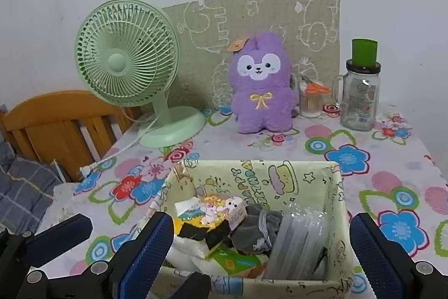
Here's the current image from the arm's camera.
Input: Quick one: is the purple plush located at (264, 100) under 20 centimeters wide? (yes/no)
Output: Yes.
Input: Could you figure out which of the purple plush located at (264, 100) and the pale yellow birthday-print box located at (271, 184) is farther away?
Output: purple plush
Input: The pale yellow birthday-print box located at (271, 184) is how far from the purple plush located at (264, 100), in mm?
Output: 245
